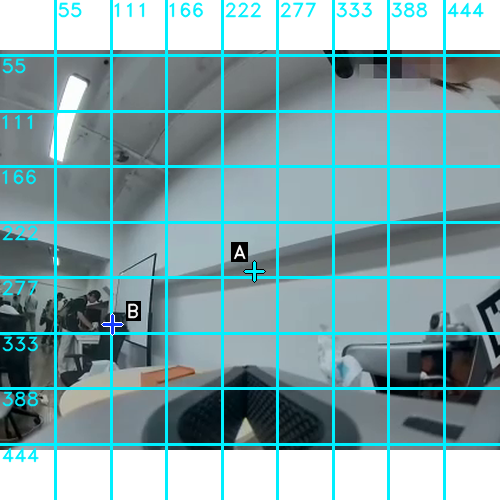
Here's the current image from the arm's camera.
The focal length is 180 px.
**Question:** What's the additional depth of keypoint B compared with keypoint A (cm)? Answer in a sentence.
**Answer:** Behind keypoint A, at a greater camera distance, sits keypoint B, by 37.0 cm.

